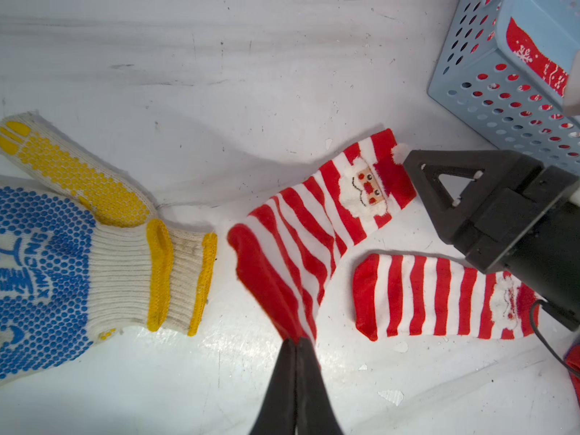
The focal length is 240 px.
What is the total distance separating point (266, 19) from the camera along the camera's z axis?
0.221 metres

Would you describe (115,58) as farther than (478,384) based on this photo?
No

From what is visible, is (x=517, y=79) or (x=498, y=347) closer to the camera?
(x=517, y=79)

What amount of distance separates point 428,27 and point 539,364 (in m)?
0.404

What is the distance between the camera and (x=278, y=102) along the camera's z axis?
0.223 meters

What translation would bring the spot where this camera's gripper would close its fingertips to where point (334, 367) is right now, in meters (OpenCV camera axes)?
(0.039, 0.084, 0.136)

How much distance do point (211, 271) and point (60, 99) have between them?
163mm

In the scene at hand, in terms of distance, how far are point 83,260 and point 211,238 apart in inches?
3.26

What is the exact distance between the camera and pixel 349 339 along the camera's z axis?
23.7 cm

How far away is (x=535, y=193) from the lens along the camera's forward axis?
0.458 feet

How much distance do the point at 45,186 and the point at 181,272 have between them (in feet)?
0.361

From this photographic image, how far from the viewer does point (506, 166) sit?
154mm

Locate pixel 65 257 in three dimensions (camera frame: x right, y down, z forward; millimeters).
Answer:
(-149, 25, 169)

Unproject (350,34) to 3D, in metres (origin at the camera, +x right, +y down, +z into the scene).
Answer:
(0.061, -0.171, 0.240)

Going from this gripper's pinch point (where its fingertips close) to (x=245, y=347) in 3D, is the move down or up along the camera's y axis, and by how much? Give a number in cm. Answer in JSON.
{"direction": "down", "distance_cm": 5.6}

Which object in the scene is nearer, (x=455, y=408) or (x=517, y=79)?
(x=517, y=79)

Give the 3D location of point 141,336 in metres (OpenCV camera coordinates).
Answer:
(-0.115, 0.086, 0.195)

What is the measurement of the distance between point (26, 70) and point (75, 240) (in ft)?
0.398

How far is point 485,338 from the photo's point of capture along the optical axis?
0.887 ft

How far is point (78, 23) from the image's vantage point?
0.189m

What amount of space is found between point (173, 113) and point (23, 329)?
17.1 cm

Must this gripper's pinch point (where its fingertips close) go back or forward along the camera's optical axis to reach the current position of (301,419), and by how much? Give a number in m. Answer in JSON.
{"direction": "back", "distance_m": 0.035}

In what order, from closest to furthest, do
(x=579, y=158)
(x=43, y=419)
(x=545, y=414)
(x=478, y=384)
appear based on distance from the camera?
(x=43, y=419), (x=579, y=158), (x=478, y=384), (x=545, y=414)

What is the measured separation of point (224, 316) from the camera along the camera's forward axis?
0.210 meters

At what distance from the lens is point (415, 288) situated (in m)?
0.253

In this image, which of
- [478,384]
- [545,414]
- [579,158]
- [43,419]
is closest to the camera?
[43,419]

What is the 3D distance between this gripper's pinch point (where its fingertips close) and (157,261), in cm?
12.9
